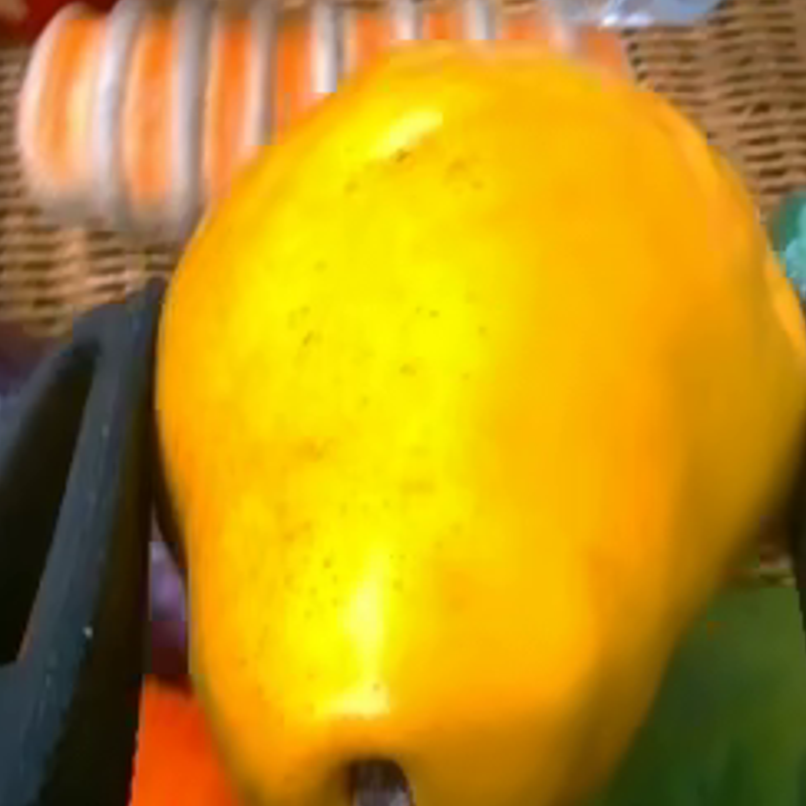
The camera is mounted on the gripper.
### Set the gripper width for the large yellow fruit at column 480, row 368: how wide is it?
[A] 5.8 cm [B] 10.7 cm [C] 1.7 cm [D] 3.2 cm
A

